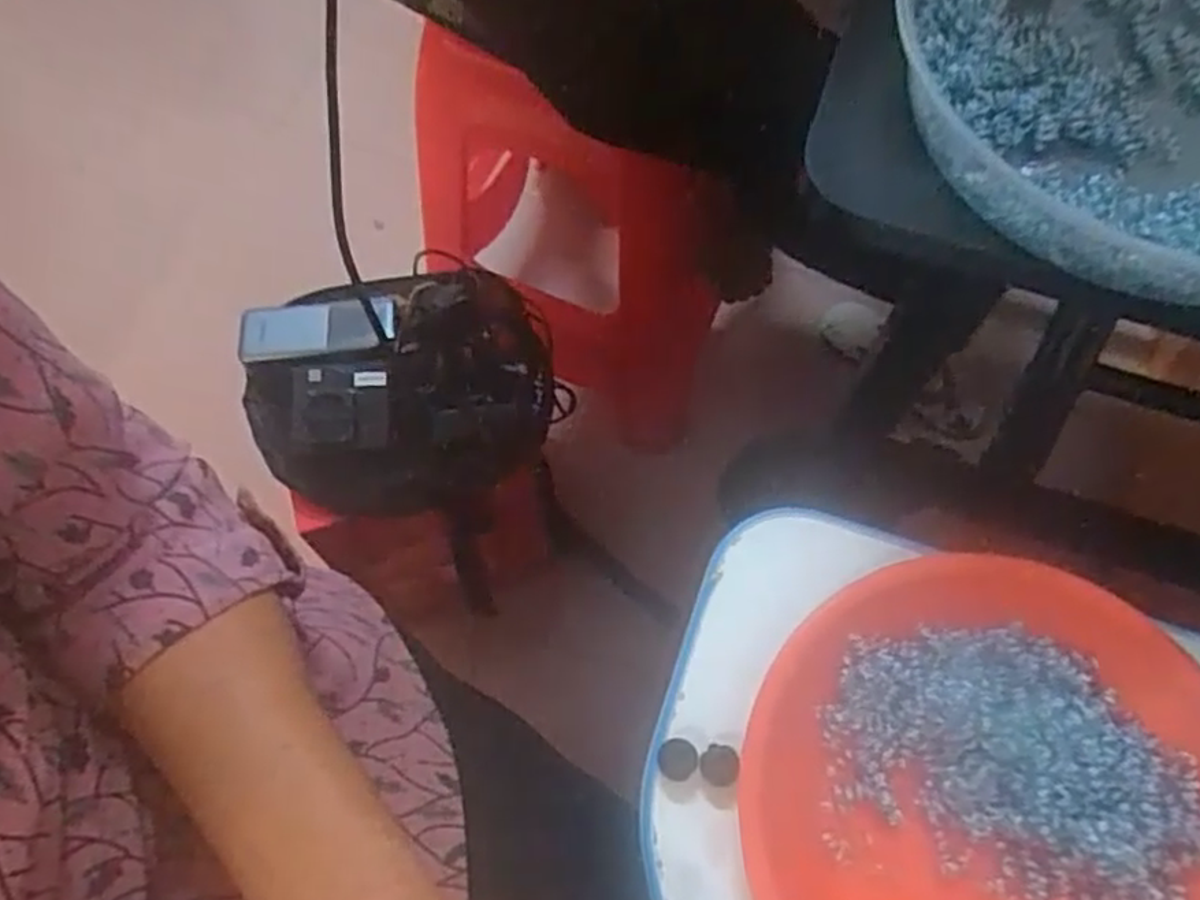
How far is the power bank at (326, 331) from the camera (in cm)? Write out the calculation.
Opposite edges: (239, 338), (394, 322)
Physical size ~ 13.3 cm
Size in pixels = sqrt((394 - 239)**2 + (338 - 322)**2) = 156 px
Focal length ~ 880 px
Distance from the camera = focal length * physical size / size in pixels = 880 * 13.3 / 156 = 75.0 cm
